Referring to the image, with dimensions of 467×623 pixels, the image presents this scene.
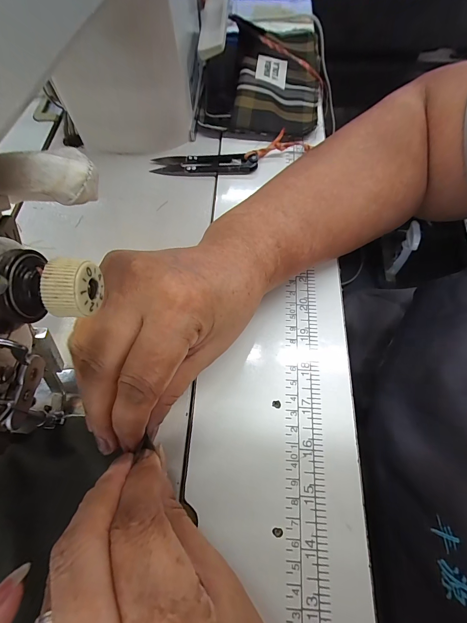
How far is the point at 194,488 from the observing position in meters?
0.18

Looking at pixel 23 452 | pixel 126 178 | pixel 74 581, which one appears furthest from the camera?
pixel 126 178

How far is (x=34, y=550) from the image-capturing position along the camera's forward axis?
16.4 cm

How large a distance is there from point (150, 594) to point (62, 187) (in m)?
0.13

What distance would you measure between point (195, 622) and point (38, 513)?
133mm

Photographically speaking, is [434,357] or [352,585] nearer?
[352,585]

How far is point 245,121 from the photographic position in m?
0.31

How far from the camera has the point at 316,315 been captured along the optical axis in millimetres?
228

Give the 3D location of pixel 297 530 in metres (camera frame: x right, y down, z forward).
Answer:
(0.036, 0.124, 0.172)

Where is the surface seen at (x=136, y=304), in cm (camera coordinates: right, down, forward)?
(-4.3, -0.3, 13.5)

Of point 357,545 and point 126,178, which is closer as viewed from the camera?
point 357,545

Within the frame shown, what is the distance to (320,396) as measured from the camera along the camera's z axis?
0.20 m

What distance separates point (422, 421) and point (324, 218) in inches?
6.02

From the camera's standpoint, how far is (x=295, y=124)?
0.31 meters

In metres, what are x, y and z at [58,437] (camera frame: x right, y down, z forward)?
(-0.109, 0.079, 0.188)

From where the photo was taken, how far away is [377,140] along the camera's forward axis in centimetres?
22.2

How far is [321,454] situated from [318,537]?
0.140 ft

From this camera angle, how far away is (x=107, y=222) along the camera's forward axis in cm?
27.5

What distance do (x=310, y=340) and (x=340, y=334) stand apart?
23mm

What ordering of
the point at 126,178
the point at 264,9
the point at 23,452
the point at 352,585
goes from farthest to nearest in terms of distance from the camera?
the point at 264,9 > the point at 126,178 > the point at 23,452 > the point at 352,585

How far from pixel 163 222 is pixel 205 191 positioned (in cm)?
5.1

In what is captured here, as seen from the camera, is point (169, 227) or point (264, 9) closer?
point (169, 227)

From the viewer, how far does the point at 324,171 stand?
0.704ft
